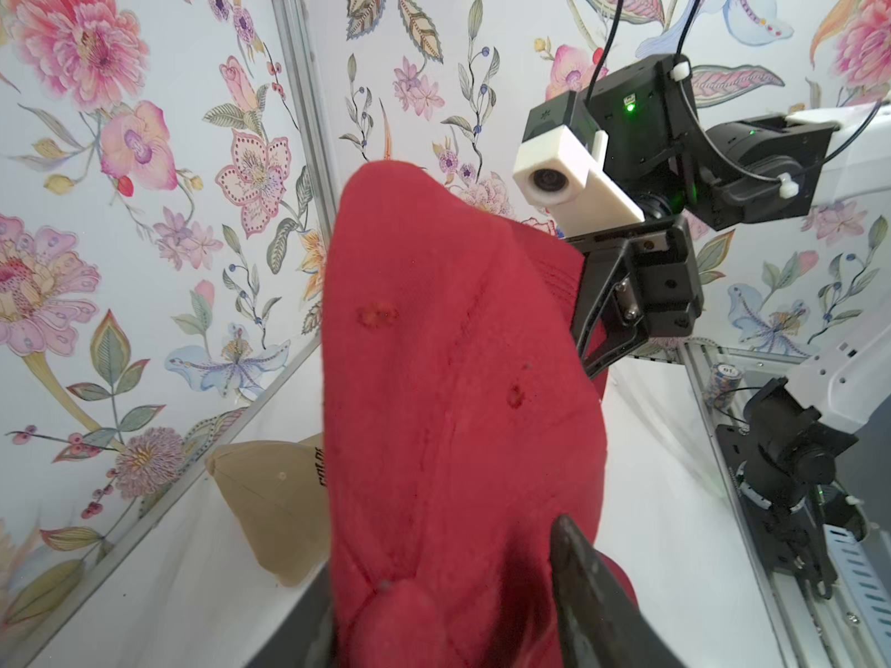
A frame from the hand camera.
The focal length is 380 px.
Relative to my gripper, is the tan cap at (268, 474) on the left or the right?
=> Left, I think.
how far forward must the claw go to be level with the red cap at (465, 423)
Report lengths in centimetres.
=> Estimated 0.7cm.
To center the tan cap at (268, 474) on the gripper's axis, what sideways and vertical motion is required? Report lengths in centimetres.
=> Go 21.4cm to the left and 23.0cm down.
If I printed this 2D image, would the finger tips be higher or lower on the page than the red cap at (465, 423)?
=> The finger tips are lower in the 2D image.
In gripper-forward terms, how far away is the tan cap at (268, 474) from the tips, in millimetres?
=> It's 232mm.
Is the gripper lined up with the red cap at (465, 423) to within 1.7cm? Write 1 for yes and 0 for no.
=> 0
